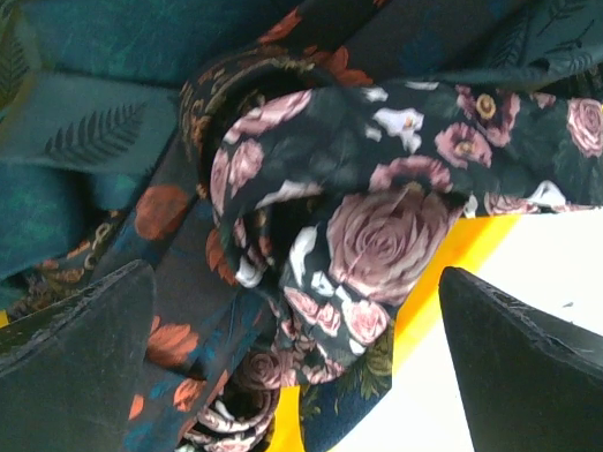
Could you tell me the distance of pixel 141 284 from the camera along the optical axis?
13.7 cm

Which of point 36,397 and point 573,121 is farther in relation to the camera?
point 573,121

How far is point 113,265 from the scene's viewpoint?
7.33 inches

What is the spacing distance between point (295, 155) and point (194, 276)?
0.275 ft

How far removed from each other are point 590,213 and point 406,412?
154mm

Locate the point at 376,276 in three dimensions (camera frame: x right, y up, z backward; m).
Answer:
(0.021, -0.014, -0.141)

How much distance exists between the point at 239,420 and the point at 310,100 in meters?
0.15

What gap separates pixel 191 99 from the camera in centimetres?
16.1

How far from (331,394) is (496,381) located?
0.405ft

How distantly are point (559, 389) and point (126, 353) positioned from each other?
3.88 inches

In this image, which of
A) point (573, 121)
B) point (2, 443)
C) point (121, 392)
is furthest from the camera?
point (573, 121)

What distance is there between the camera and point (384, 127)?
13.2 centimetres

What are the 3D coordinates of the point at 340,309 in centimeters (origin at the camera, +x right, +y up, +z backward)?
(1.2, -2.5, -14.9)

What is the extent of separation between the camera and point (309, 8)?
6.54 inches

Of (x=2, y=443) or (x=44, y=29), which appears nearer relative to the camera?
(x=2, y=443)

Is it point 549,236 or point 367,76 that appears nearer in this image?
point 367,76

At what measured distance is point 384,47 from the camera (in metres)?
0.19

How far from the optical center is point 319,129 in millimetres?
131

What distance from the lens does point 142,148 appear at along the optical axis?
17.9cm

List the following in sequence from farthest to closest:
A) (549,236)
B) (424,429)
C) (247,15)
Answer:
(424,429) → (549,236) → (247,15)

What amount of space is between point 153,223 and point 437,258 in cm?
11.8

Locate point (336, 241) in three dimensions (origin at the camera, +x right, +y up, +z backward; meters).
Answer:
(0.010, -0.004, -0.140)

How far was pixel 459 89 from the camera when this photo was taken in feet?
0.46
